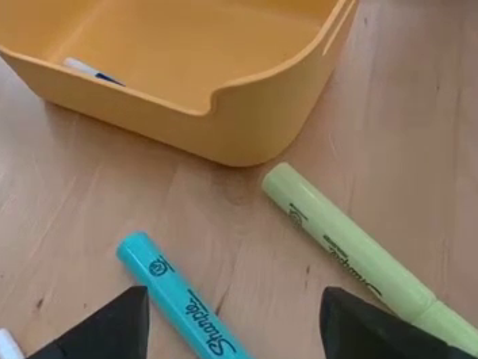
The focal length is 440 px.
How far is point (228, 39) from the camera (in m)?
0.279
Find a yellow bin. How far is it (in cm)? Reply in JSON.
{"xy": [222, 62], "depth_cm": 27.2}
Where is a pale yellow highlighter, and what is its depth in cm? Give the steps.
Location: (373, 266)
Edges: (364, 283), (389, 255)
Span in pixels = √((389 − 364)² + (283 − 255)²) = 38 px
Real span ≈ 1.6 cm
Depth = focal length × real span / span in pixels = 440 × 1.6 / 38 = 18.5 cm
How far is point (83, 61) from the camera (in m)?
0.289
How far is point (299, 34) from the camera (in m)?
0.270
